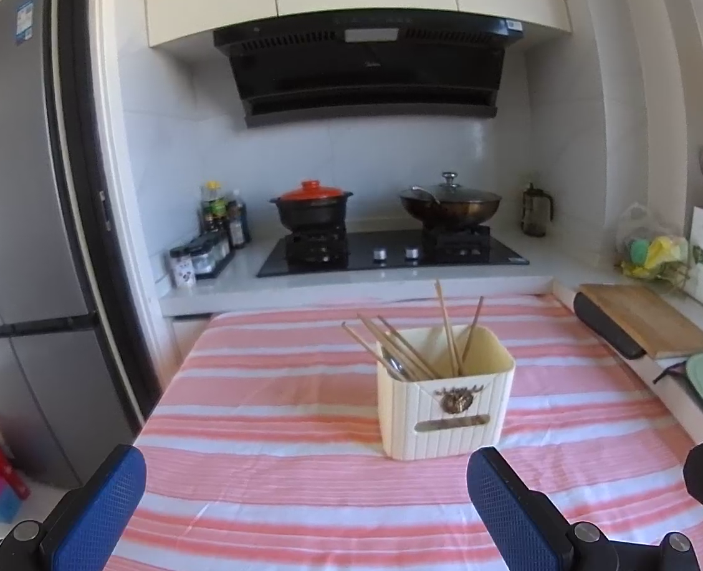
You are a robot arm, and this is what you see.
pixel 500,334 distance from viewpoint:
745 mm
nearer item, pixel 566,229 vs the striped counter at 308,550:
the striped counter at 308,550
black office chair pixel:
not in frame
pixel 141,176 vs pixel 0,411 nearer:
pixel 141,176
